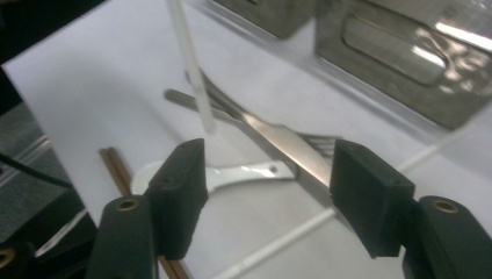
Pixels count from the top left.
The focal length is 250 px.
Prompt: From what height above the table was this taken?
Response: 0.20 m.

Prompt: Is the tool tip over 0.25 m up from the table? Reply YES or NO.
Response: NO.

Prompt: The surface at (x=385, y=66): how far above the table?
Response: 0.03 m.

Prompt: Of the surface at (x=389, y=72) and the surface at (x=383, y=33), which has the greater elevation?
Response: The surface at (x=383, y=33).

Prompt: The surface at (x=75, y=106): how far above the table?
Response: 0.00 m.

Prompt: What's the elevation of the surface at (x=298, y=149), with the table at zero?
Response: 0.02 m.

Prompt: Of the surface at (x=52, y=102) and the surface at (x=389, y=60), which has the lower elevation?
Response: The surface at (x=52, y=102).

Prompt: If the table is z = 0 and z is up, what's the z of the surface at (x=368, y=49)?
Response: 0.04 m.

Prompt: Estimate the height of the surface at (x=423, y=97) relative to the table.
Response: 0.02 m.

